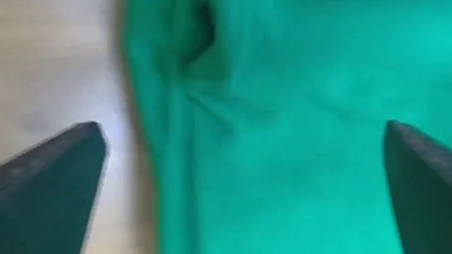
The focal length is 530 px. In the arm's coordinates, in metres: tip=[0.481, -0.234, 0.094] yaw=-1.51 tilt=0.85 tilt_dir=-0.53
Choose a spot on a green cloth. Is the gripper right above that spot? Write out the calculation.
Green cloth: pixel (279, 40)
Where the gripper would land: (154, 84)
Offset right in the picture ≈ 0.053 m
Offset up in the picture ≈ 0.014 m
Picture right, in the arm's axes = (cos(yaw), sin(yaw)) = (cos(-1.51), sin(-1.51)) = (0.061, -0.998)
Picture up, in the arm's axes = (-sin(yaw), cos(yaw)) = (0.998, 0.061)
Move = offset right × picture right + offset up × picture up = 0.053 × (0.061, -0.998) + 0.014 × (0.998, 0.061) = (0.017, -0.052) m
Target = tip + move = (0.481, -0.234) + (0.017, -0.052) = (0.498, -0.286) m
Distance to move = √(0.017² + (-0.052)²) = 0.055 m
Lined up (within 0.02 m)? 0.055 ≥ 0.02, so no
